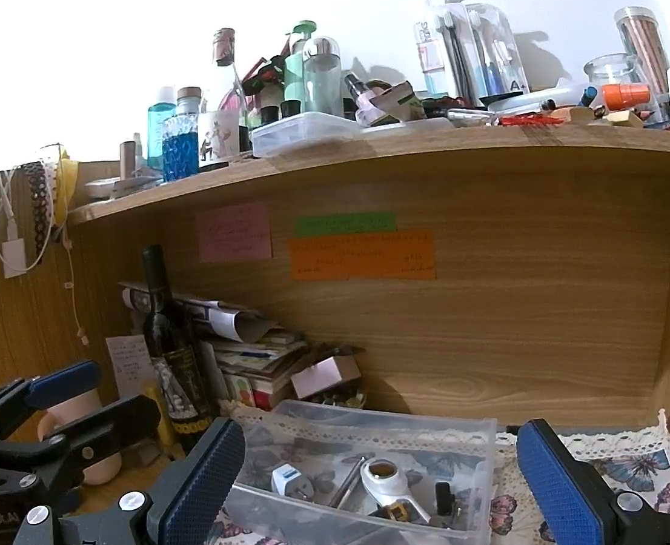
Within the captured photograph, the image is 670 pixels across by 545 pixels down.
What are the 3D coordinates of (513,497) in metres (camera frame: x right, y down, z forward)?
(0.181, 0.229, 0.301)

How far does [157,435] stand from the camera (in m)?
0.52

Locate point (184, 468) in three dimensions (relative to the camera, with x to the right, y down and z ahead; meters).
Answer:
(-0.041, 0.049, 0.082)

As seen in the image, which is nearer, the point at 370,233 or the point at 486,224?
the point at 486,224

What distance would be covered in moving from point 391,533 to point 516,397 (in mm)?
297

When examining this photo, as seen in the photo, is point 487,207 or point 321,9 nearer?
point 487,207

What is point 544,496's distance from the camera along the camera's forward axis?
0.08 metres

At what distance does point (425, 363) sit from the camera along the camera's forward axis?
48.9 cm

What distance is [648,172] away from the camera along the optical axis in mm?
290

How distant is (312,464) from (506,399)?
0.899ft

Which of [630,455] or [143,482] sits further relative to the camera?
[143,482]

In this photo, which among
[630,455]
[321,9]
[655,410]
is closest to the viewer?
[630,455]

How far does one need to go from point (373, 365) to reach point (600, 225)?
36.3cm

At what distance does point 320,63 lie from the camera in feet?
1.19

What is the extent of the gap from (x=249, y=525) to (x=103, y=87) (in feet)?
3.10

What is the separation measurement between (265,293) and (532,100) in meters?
0.46

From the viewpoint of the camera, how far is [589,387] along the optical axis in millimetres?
396

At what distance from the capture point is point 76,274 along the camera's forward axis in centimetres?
45.3

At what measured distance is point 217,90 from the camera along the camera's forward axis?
1.147 ft

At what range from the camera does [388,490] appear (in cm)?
31.4

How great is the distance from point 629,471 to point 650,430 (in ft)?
0.22

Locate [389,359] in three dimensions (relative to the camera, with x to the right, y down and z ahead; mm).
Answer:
(75, 122, 510)

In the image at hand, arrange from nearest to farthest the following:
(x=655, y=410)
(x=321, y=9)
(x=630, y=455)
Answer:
(x=630, y=455) → (x=655, y=410) → (x=321, y=9)
